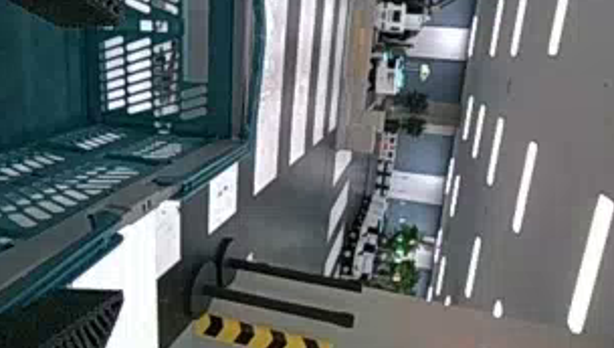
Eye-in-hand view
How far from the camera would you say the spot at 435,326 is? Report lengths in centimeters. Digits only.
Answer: 273.2
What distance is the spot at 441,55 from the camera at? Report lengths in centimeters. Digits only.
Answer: 1384.4
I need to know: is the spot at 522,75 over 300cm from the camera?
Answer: Yep
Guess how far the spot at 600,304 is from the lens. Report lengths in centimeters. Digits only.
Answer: 357.5
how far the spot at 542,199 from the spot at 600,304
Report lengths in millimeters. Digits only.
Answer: 1970
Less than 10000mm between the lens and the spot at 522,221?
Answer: Yep
